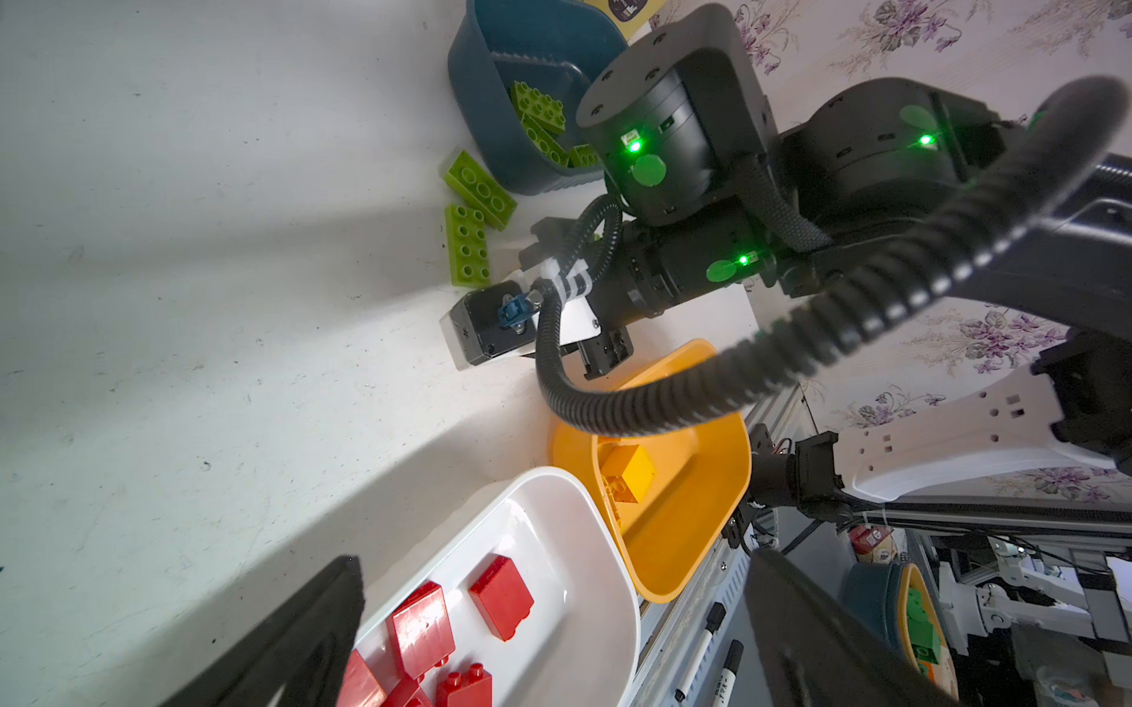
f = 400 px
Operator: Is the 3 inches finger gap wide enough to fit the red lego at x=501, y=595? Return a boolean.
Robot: True
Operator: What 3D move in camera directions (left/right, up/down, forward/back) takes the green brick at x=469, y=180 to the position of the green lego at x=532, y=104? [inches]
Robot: Right: 2.0 inches, up: 3.9 inches and forward: 2.7 inches
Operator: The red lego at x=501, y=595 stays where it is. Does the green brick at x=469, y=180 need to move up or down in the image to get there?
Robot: Down
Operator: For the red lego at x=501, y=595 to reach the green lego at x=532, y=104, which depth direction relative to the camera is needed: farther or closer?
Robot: Farther
